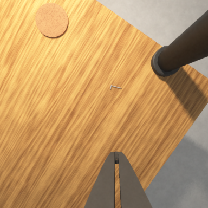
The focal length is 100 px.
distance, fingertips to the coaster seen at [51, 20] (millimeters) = 414
